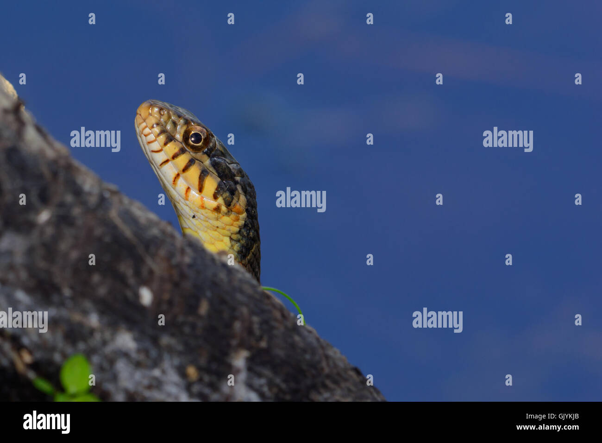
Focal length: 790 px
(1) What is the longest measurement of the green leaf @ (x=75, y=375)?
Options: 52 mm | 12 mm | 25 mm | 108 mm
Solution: 12 mm
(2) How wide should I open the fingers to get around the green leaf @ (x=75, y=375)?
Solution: 8 mm.
